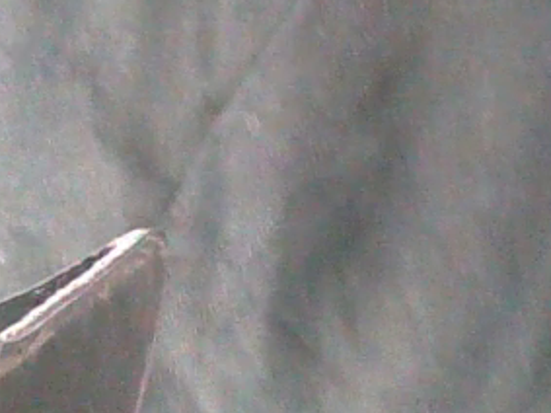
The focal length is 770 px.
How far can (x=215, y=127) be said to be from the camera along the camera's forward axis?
0.525ft

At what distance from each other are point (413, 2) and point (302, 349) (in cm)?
7.7

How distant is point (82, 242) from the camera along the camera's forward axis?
0.177 meters

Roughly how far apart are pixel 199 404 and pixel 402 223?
6.2cm

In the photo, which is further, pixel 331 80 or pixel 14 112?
pixel 14 112

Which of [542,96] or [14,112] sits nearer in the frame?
[542,96]

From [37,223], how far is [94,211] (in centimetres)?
1.4

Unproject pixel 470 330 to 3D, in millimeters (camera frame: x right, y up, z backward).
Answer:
(39, -25, -151)

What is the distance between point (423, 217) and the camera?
15.1cm

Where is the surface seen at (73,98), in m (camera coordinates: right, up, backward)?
(-0.042, 0.023, -0.167)

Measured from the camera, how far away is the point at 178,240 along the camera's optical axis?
169 millimetres

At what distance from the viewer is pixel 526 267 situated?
0.472ft

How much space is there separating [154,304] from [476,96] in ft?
0.239

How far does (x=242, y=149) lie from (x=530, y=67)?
60mm

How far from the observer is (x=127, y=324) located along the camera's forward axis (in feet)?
0.444

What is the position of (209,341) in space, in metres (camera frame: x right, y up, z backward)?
(-0.014, -0.029, -0.171)

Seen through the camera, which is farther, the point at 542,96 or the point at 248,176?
the point at 248,176

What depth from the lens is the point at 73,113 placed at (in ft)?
0.551

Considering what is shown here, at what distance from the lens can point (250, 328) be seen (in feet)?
0.550

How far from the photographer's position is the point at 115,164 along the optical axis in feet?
0.556

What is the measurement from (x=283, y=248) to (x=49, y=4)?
0.230ft
